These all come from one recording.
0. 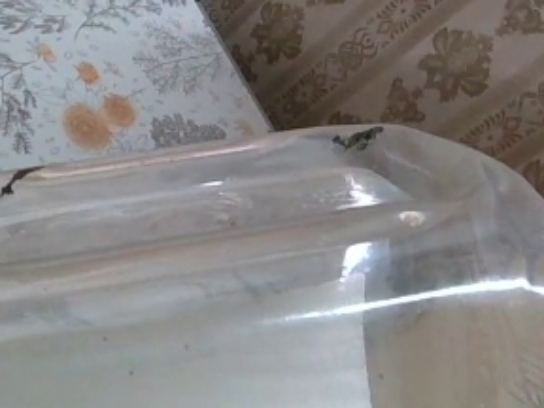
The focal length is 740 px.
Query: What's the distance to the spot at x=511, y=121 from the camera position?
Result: approximately 64.7 centimetres
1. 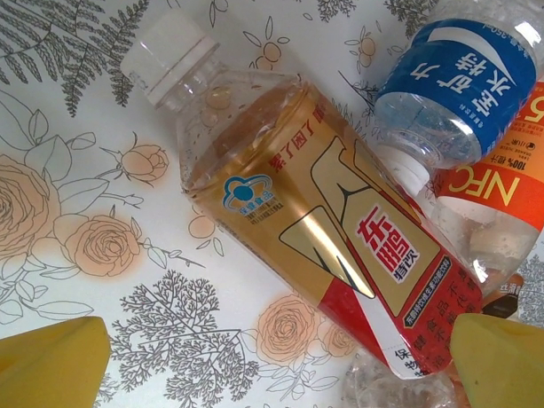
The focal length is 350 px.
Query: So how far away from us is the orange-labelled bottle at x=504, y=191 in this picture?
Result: approximately 18.6 centimetres
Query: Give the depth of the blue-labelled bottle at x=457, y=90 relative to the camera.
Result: approximately 15.3 centimetres
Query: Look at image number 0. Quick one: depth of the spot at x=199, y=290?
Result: approximately 7.7 centimetres
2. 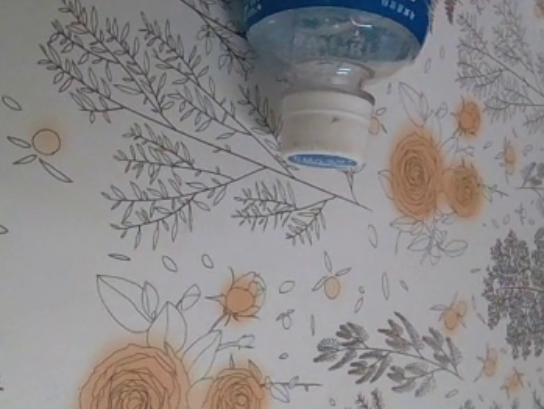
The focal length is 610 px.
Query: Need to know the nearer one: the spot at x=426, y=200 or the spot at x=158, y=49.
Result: the spot at x=158, y=49
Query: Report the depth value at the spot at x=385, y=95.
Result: approximately 28.5 centimetres
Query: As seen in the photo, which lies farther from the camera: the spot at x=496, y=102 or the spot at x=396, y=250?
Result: the spot at x=496, y=102
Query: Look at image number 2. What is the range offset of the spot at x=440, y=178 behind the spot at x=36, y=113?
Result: approximately 13.1 centimetres
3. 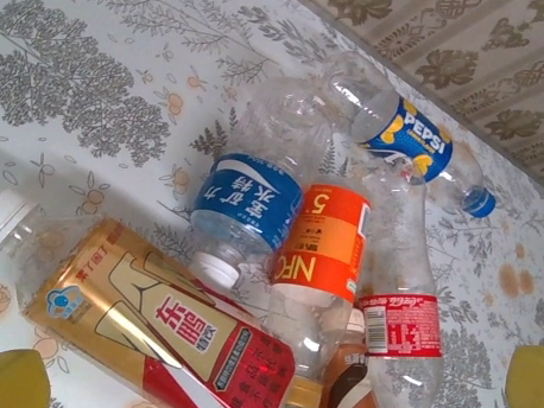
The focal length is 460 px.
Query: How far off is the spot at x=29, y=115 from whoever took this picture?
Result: approximately 27.6 centimetres
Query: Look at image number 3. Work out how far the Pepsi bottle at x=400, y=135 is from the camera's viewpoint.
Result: approximately 40.0 centimetres
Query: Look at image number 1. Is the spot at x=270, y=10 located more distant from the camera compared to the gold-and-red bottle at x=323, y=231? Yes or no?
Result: yes
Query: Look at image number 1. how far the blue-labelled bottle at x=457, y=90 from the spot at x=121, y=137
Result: approximately 14.8 centimetres
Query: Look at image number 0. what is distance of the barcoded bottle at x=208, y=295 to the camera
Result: approximately 7.6 centimetres
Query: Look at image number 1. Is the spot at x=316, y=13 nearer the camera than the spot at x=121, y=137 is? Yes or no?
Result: no
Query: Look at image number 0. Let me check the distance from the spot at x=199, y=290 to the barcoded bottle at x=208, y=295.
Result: approximately 0.1 centimetres
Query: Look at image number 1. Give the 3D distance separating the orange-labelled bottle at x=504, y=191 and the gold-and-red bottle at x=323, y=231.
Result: approximately 13.0 centimetres
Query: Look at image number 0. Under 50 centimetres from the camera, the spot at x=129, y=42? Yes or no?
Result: no
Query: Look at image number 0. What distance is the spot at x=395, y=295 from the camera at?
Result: approximately 8.1 centimetres
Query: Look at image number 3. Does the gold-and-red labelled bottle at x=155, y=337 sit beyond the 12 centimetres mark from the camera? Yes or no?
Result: yes
